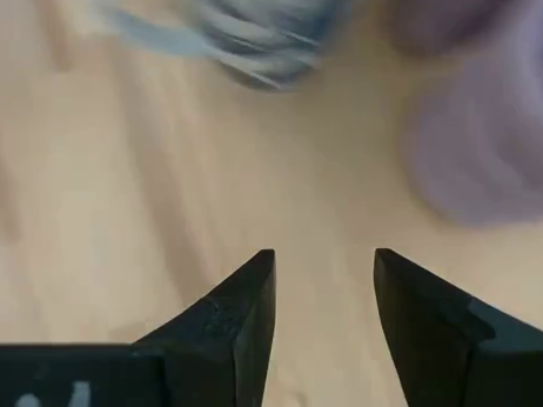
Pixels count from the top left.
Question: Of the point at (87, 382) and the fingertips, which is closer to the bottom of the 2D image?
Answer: the point at (87, 382)

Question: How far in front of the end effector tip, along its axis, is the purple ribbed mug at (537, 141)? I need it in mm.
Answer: 28

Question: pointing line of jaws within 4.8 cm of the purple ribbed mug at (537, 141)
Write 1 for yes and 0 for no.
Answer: 0

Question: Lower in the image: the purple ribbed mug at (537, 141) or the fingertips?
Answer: the fingertips

